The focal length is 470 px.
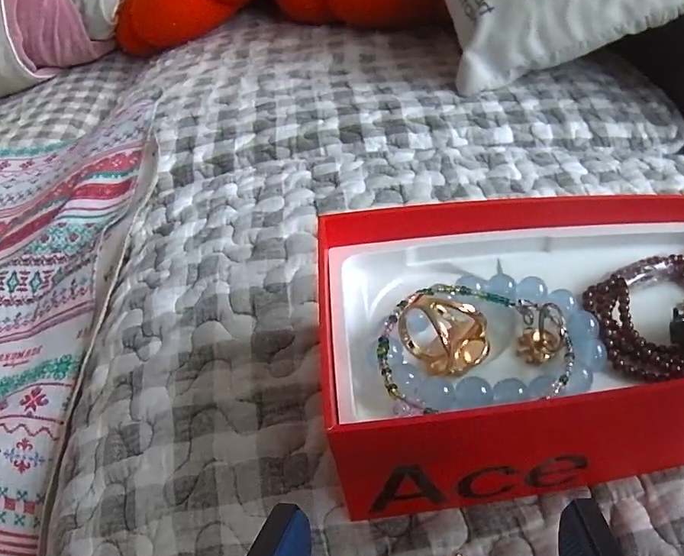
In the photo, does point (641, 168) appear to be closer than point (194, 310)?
No

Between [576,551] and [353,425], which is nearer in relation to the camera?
[576,551]

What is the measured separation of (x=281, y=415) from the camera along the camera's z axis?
21.3 centimetres

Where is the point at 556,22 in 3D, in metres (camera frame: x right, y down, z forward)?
(0.157, -0.206, 0.387)

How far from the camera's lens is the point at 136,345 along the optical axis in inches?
10.12

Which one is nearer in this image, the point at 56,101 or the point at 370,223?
the point at 370,223

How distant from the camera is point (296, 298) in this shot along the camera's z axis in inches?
10.26

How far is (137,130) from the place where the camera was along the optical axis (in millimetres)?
451

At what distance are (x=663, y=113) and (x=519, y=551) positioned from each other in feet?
1.347

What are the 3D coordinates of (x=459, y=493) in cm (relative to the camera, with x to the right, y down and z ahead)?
(3.7, 6.9, 16.9)

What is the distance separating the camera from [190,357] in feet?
0.791

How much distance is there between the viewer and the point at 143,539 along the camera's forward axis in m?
0.179

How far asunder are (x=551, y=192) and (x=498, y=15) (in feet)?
0.596

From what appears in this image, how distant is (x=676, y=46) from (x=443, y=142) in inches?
9.79

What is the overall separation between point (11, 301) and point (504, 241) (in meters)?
0.335

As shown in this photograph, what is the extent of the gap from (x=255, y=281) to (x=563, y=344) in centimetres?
15.3

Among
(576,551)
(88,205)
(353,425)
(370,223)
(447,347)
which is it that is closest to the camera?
(576,551)

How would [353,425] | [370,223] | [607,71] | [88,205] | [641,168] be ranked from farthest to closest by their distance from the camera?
[607,71] → [88,205] → [641,168] → [370,223] → [353,425]

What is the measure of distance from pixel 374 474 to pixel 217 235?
18.6 centimetres

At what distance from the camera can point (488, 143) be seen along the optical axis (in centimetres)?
39.7

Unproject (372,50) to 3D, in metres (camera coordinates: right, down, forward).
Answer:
(0.024, -0.234, 0.547)

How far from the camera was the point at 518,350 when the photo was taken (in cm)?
17.4

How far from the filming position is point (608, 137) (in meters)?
0.394
